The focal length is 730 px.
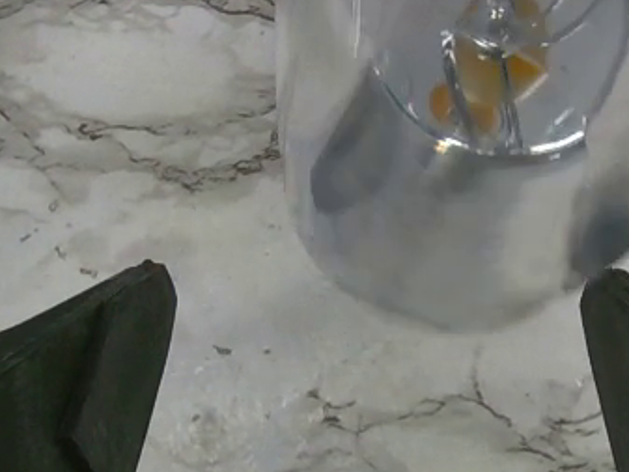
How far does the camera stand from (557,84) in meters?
0.265

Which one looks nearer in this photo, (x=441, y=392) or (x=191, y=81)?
(x=441, y=392)

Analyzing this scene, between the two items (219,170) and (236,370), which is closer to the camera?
(236,370)

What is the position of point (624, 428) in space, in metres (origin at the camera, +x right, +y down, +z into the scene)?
(0.055, 0.034, 0.126)

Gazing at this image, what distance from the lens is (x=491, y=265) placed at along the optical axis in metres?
0.250

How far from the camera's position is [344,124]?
0.269 m

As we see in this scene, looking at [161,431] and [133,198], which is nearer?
[161,431]

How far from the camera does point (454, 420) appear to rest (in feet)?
0.769

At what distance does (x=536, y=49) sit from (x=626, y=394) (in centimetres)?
17.7

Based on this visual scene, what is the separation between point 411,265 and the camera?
9.92 inches

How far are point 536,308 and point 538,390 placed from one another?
27 mm

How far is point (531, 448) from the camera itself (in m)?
0.230

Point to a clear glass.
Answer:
(501, 17)

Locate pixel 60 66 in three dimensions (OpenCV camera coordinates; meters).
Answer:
(-0.095, -0.065, 0.287)

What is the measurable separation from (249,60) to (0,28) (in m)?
0.097

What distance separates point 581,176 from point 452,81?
5.9 centimetres

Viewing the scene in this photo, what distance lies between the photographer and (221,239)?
0.260m

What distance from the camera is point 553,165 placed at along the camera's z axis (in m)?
0.258
